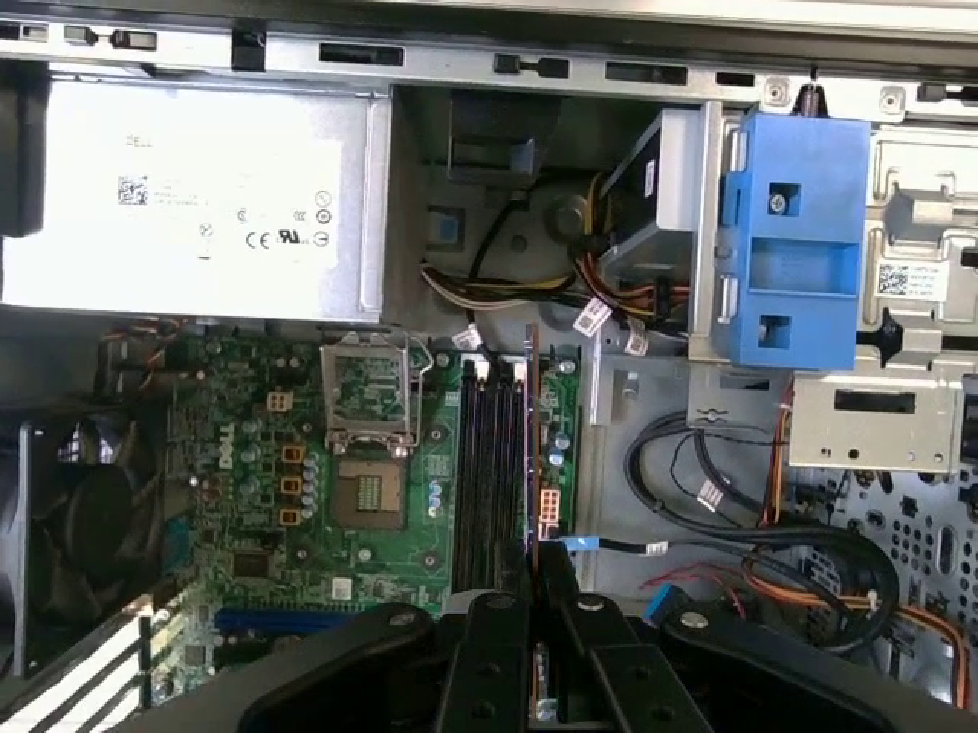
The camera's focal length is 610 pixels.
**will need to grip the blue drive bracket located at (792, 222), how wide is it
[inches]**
Approx. 1.8 inches

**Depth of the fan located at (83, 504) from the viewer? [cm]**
Approx. 24.0 centimetres

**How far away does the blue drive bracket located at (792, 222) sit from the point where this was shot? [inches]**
Approx. 7.7 inches

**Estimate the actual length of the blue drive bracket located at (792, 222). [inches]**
Approx. 3.2 inches

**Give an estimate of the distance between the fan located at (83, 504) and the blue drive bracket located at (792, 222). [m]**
Approx. 0.284 metres

